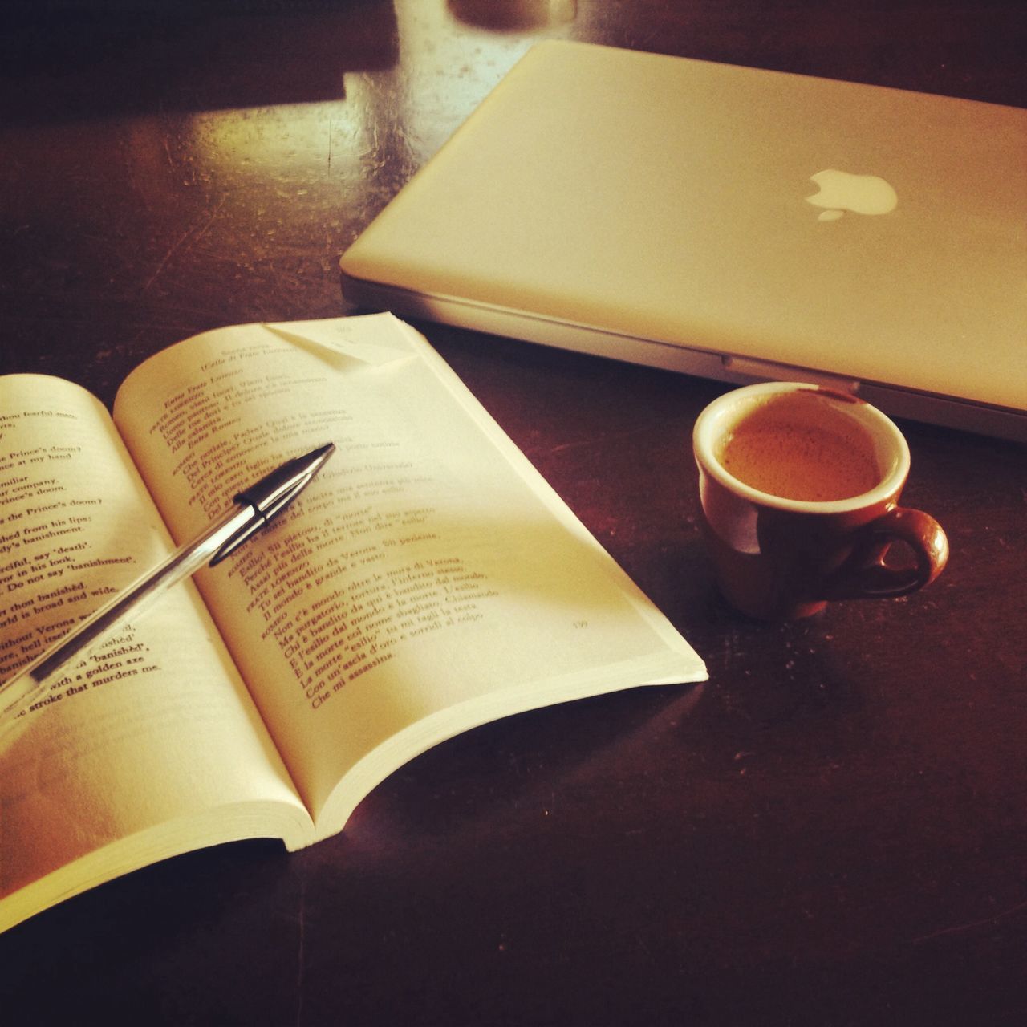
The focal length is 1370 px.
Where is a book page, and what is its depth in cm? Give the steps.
Location: (382, 549)
Edge pixels: (164, 351), (554, 700)
Size in pixels = √((554 - 164)² + (700 - 351)²) = 523 px
Physical size ≈ 16.9 cm
Distance from the camera = focal length × physical size / size in pixels = 1370 × 16.9 / 523 = 44.3 cm
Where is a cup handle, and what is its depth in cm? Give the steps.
Location: (875, 554)
Edge pixels: (822, 597), (941, 528)
Size in pixels = √((941 - 822)² + (597 - 528)²) = 138 px
Physical size ≈ 4.0 cm
Distance from the camera = focal length × physical size / size in pixels = 1370 × 4.0 / 138 = 39.7 cm
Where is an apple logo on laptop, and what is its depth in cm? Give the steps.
Location: (850, 194)
Edge pixels: (807, 196), (898, 197)
Size in pixels = √((898 - 807)² + (197 - 196)²) = 91 px
Physical size ≈ 3.6 cm
Distance from the camera = focal length × physical size / size in pixels = 1370 × 3.6 / 91 = 54.2 cm
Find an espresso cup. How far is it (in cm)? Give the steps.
Location: (809, 501)
Edge pixels: (707, 407), (906, 594)
Size in pixels = √((906 - 707)² + (594 - 407)²) = 273 px
Physical size ≈ 8.4 cm
Distance from the camera = focal length × physical size / size in pixels = 1370 × 8.4 / 273 = 42.2 cm
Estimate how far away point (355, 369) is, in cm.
51.4
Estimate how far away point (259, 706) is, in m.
0.415
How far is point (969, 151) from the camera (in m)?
0.580
